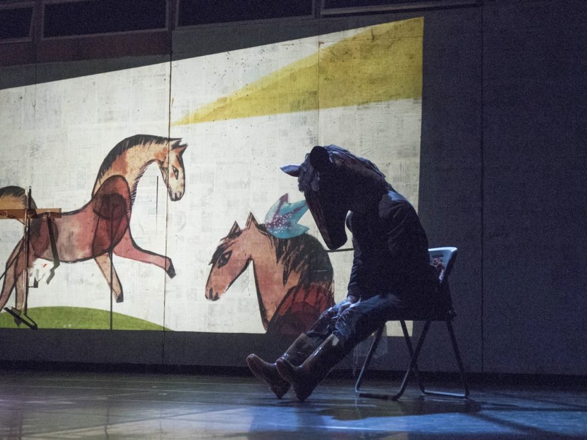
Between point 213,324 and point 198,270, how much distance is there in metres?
0.48

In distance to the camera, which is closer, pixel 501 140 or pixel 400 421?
pixel 400 421

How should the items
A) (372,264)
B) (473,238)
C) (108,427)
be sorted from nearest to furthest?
(108,427) → (372,264) → (473,238)

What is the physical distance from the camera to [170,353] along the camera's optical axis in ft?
20.1

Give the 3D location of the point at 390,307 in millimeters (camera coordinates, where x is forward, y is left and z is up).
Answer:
(3669, -492, -444)

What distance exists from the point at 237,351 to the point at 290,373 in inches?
99.3

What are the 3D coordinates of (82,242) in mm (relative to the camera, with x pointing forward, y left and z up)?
(6449, 1880, -199)

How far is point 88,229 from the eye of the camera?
6.45m

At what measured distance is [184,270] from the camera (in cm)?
618

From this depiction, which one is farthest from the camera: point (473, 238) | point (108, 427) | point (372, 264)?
point (473, 238)

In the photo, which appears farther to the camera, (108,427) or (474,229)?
(474,229)

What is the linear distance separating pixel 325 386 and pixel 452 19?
10.2 ft

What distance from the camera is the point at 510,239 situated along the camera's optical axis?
558cm

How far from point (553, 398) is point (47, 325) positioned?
4.33 meters

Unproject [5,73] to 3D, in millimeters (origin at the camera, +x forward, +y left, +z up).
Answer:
(6783, 2706, 1380)

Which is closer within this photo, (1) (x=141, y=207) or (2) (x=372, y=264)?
(2) (x=372, y=264)

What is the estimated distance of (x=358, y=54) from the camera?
5993 mm

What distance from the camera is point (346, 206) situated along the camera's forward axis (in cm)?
378

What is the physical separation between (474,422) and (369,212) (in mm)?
1246

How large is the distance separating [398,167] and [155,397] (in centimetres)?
281

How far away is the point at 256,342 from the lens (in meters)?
5.97

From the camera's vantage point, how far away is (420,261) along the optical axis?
3734mm

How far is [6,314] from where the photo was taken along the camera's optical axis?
6.58 meters
